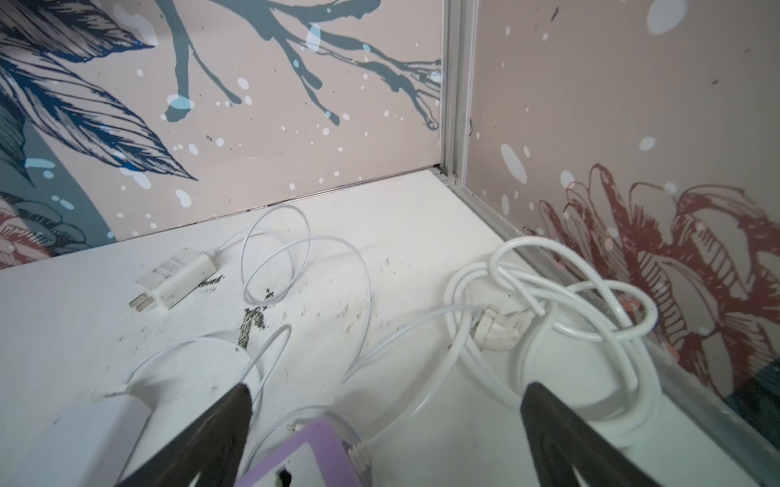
I need the width of the plug at (177, 276). In millimetres, please.
43
In the actual world, the purple power strip at (334, 464) is how far from the plug at (177, 276), in millimetres?
249
What depth would a depth sensor at the camera report for the plug at (177, 276), in millimetres?
285
please estimate depth for the purple power strip
In millimetres, please.
145
